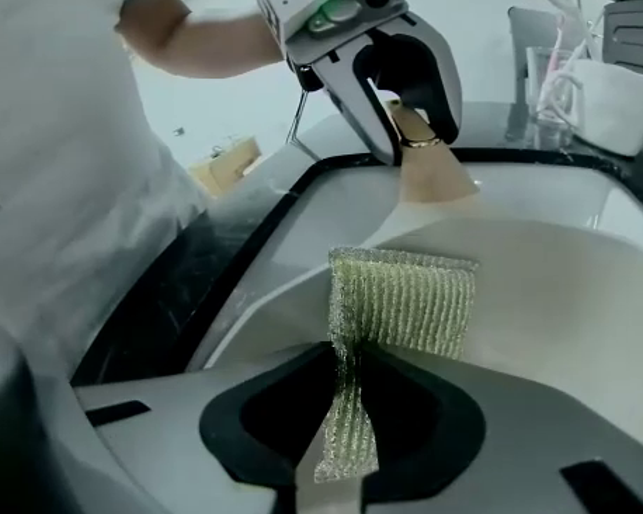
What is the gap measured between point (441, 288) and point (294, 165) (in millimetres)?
182

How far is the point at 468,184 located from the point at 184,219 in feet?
0.797

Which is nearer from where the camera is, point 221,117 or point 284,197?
point 284,197

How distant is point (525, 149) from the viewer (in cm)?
12.1

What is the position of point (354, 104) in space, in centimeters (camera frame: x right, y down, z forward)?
(2.1, -10.7, 12.6)

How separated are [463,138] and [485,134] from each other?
3.3 centimetres

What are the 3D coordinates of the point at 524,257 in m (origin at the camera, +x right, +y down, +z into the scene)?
(0.111, 0.003, 0.086)

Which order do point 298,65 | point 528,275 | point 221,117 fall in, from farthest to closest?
point 221,117
point 298,65
point 528,275

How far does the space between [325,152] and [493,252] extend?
18.8 cm

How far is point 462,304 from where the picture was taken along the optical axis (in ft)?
0.345

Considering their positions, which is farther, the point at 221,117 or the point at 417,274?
the point at 221,117

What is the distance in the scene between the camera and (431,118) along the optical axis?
0.138 meters

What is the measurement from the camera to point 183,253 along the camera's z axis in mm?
148

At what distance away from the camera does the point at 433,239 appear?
0.342 feet

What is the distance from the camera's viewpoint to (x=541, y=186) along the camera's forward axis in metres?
0.119

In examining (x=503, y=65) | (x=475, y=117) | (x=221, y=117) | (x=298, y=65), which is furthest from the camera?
(x=221, y=117)

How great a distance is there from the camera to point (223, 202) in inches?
7.50

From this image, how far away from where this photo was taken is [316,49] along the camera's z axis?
0.113 metres

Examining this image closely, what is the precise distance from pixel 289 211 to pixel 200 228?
0.254 feet

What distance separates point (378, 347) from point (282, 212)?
0.379ft

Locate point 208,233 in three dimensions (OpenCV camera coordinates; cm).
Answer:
(-8.7, -1.6, 15.7)

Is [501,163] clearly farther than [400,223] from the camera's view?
Yes

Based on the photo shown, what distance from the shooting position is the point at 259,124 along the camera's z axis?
6.007 ft
